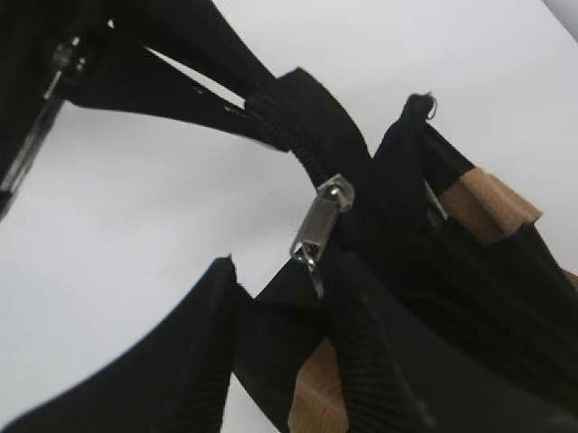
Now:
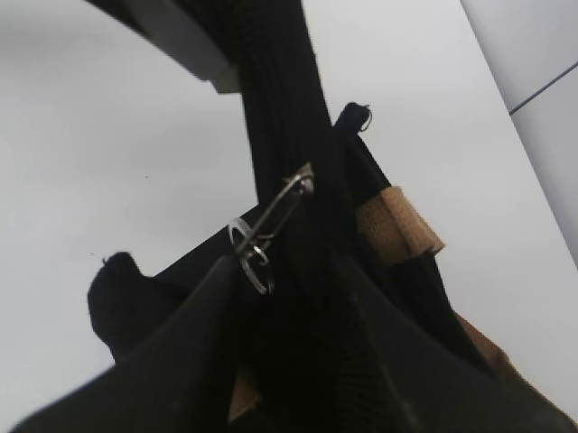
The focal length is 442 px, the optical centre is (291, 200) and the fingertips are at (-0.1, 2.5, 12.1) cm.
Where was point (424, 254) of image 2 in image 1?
[519, 231]
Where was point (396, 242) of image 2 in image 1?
[487, 223]
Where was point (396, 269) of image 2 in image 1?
[493, 248]
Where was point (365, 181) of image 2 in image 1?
[443, 168]
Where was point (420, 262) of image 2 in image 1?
[515, 239]
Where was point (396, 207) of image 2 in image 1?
[479, 190]
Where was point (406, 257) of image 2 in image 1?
[501, 237]
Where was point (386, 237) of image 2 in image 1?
[477, 219]
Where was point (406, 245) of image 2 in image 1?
[498, 226]
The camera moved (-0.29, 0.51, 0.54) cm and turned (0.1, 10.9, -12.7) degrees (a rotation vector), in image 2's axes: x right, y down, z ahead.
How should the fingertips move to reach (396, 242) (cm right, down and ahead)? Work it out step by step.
Match in image 1: (487, 223)
Lens distortion: small
With the camera's turn undone = (487, 223) rotated by (-0.1, -10.9, 12.7) degrees = (385, 253)
Disparity in x = 385 - 396 = -11 px
Pixels from centre = 385 - 291 = 94 px
Depth = (focal length * move right - pixels from centre * move ahead) / disparity = (442 * (-0.29) - 94 * 0.54) / (-11) = (-128.18 - 50.76) / (-11) = -178.94 / (-11) = 16.3 cm
Right of the camera = (x - centre x) * depth / focal length = (396 - 291) * 16.3 / 442 = 3.9 cm
Down from the camera = (y - centre y) * depth / focal length = (242 - 200) * 16.3 / 442 = 1.5 cm
Offset = (right, down, depth) - fingertips = (3.9, 1.5, 16.3) - (-0.1, 2.5, 12.1) = (4.0, -1.0, 4.2) cm
Is that point where the fingertips would close? no
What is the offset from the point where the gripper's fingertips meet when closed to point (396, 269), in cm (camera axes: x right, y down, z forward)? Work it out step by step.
Match in image 1: (493, 248)
Lens distortion: small
With the camera's turn undone = (493, 248) rotated by (-0.1, -10.9, 12.7) degrees = (385, 277)
Disparity in x = 385 - 396 = -11 px
Pixels from centre = 385 - 291 = 94 px
Depth = (focal length * move right - pixels from centre * move ahead) / disparity = (442 * (-0.29) - 94 * 0.54) / (-11) = (-128.18 - 50.76) / (-11) = -178.94 / (-11) = 16.3 cm
Right of the camera = (x - centre x) * depth / focal length = (396 - 291) * 16.3 / 442 = 3.9 cm
Down from the camera = (y - centre y) * depth / focal length = (269 - 200) * 16.3 / 442 = 2.5 cm
Offset = (right, down, depth) - fingertips = (3.9, 2.5, 16.3) - (-0.1, 2.5, 12.1) = (4.0, 0.0, 4.2) cm
Is that point where the fingertips would close? no
